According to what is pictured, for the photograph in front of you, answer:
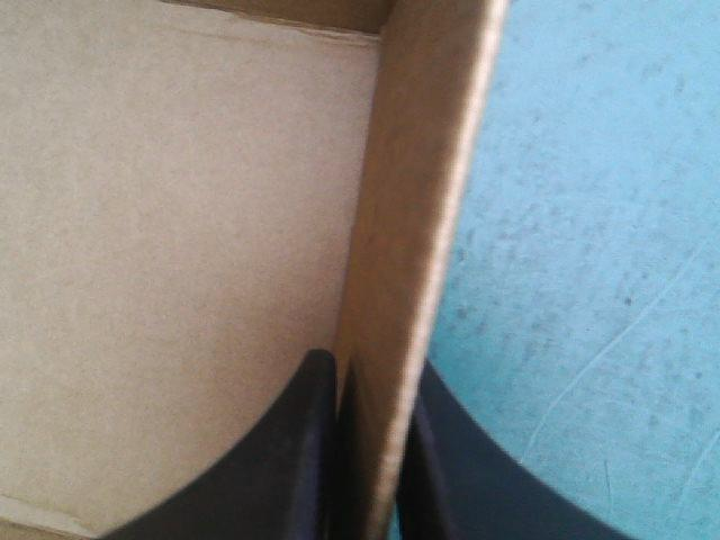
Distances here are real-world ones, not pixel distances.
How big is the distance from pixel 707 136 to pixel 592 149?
0.118 feet

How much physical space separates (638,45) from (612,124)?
0.03 metres

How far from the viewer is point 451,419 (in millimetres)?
90

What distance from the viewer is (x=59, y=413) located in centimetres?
18.7

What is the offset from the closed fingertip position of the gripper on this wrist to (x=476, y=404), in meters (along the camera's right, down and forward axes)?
(0.037, 0.021, 0.060)

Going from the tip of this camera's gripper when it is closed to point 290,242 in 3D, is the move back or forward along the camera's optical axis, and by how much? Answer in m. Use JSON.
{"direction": "forward", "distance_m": 0.062}

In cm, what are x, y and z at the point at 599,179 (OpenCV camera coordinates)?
(7.8, -2.1, 18.2)

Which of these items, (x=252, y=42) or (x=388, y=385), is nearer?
(x=388, y=385)

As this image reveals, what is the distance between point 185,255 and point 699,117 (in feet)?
0.57

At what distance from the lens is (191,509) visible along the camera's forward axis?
6.4 cm

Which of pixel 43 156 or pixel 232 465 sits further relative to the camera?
pixel 43 156

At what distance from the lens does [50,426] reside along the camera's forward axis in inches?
7.35

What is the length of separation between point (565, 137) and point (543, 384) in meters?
0.08

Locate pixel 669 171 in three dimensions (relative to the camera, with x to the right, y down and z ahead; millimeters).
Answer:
(100, -23, 181)

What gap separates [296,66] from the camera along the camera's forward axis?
0.610ft

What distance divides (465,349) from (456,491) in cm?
11.6

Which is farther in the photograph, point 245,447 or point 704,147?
point 704,147

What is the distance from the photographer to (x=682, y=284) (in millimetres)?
179

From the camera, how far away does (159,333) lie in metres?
0.19

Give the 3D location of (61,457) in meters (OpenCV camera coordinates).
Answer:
(-0.099, 0.071, 0.186)

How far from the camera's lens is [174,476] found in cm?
18.4

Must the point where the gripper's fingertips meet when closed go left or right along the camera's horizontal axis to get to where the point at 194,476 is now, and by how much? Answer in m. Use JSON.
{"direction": "left", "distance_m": 0.055}

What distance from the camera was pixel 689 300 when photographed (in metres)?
0.18

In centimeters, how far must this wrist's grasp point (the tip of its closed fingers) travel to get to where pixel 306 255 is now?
7.1

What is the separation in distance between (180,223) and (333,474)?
0.11m
